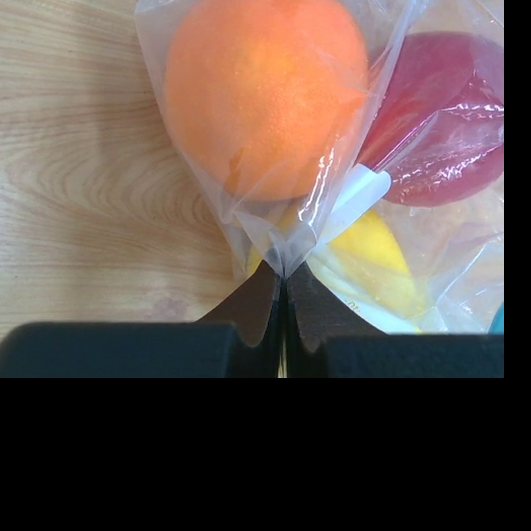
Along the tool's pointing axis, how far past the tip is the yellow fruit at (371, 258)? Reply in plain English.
Looks like 11 mm.

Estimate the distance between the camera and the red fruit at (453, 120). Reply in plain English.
167 mm.

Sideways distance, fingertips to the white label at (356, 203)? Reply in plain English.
About 27 mm to the right.

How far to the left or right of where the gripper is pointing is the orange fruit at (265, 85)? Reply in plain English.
6 mm to the left, approximately.

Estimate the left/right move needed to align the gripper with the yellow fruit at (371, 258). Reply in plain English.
Looks like 38 mm to the right.

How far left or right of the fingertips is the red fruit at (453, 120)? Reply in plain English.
72 mm to the right, approximately.

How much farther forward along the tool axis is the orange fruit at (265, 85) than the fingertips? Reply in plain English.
Estimated 25 mm.

